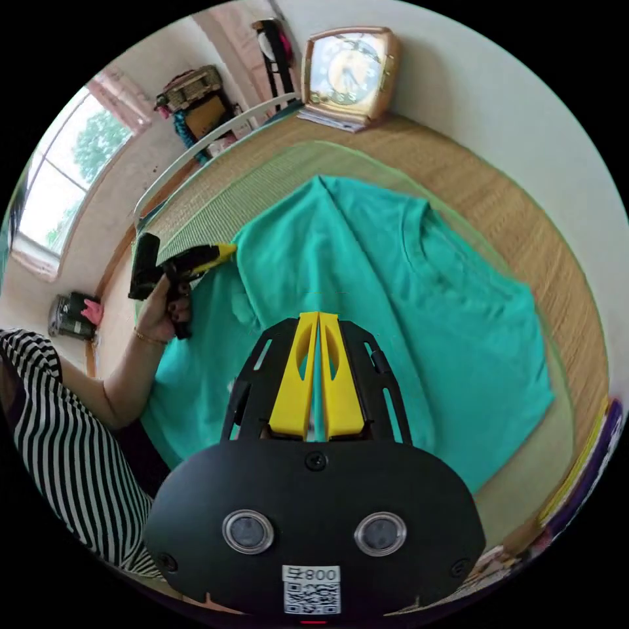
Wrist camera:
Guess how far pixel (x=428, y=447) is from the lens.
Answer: 16.4 centimetres, roughly.
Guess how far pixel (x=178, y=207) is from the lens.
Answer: 41.6 centimetres, roughly.
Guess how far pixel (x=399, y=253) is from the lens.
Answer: 22.9 centimetres, roughly.
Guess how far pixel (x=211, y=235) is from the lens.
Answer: 33.5 centimetres, roughly.
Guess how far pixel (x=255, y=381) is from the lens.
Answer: 7.3 centimetres, roughly.
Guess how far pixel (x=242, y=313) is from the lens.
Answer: 25.4 centimetres, roughly.
